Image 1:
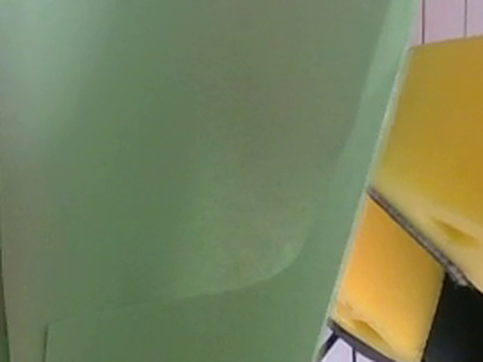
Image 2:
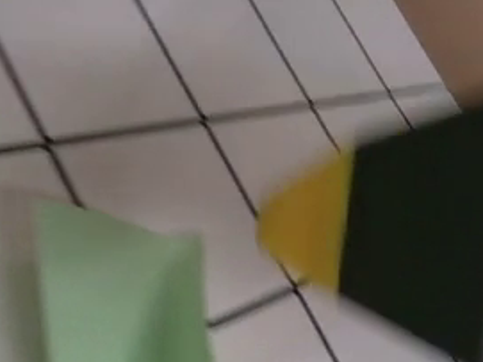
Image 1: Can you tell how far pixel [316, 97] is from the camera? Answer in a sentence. The estimated depth of pixel [316, 97] from the camera is 8.0 centimeters.
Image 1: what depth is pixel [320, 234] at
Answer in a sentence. Pixel [320, 234] is at a depth of 7.9 centimeters.
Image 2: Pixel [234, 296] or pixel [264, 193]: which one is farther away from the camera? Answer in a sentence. Between pixel [234, 296] and pixel [264, 193], the more distant from the lens is pixel [264, 193].
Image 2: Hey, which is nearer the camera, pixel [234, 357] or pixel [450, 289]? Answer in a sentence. Measured from the camera, the closer of pixel [234, 357] and pixel [450, 289] is pixel [450, 289].
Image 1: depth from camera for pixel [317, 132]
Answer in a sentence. In camera coordinates, pixel [317, 132] has a depth of 8.0 centimeters.
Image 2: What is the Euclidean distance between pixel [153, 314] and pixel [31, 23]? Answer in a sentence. A string stretched from pixel [153, 314] to pixel [31, 23] would measure 14.9 centimeters.
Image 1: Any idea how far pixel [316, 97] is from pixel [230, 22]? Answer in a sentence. distance from pixel [316, 97] to pixel [230, 22] is roughly 1.3 centimeters
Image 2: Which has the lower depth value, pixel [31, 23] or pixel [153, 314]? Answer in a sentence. From the camera's viewpoint, the closer of pixel [31, 23] and pixel [153, 314] is pixel [153, 314].
